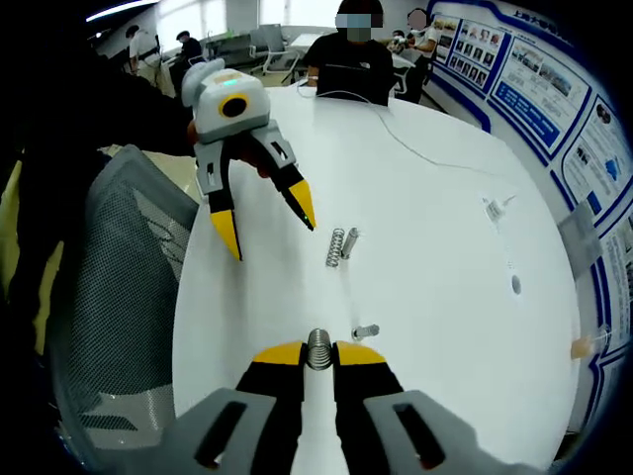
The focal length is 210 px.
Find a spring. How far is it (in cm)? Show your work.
Pixel: (334, 249)
Opposite edges: (331, 267), (339, 229)
Span in the image = sqrt((339 - 331)**2 + (267 - 229)**2) = 39 px
True span ~ 5.3 cm
Depth = focal length * true span / span in the image = 210 * 5.3 / 39 = 28.5 cm
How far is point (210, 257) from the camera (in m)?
0.257
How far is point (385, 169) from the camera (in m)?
0.368
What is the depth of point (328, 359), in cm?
10.9
